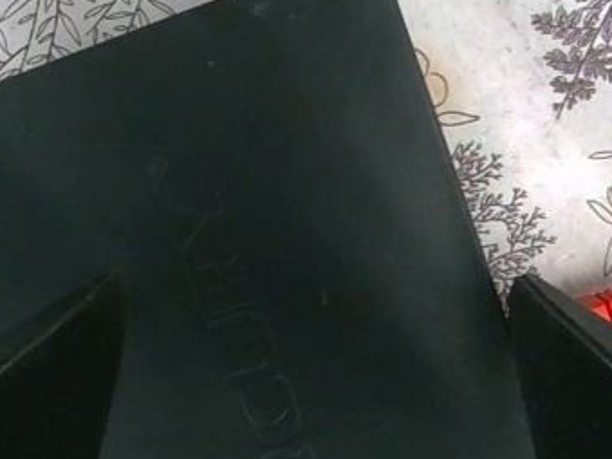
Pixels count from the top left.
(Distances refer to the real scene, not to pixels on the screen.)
### How far is the spot at (62, 201) located from the spot at (324, 37)?
approximately 6.0 centimeters

### How far into the scene is the spot at (605, 125), counting from the camera?
approximately 16.6 centimeters

### What's the depth of the spot at (129, 234) in this frame?
approximately 15.3 centimeters

### i need the depth for the spot at (313, 329)
approximately 15.3 centimeters

### Give me the depth of the spot at (455, 121).
approximately 16.9 centimeters

### Tell me: the spot at (20, 33) or the spot at (324, 37), which is nearer the camera?
the spot at (324, 37)

### Distance, the spot at (605, 125) to the spot at (455, 121)?
approximately 3.3 centimeters

### I want to know how far the spot at (62, 201) is from the camera.
approximately 15.3 centimeters

